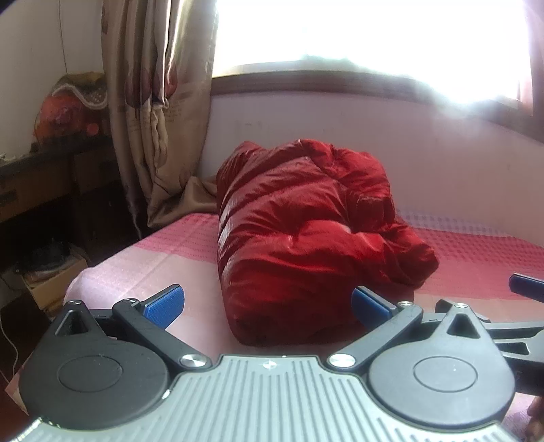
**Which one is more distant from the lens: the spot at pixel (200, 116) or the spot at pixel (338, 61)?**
spot at pixel (200, 116)

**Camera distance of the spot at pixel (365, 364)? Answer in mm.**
61

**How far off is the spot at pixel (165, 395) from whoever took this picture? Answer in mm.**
46

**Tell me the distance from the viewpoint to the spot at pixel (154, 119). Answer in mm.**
654

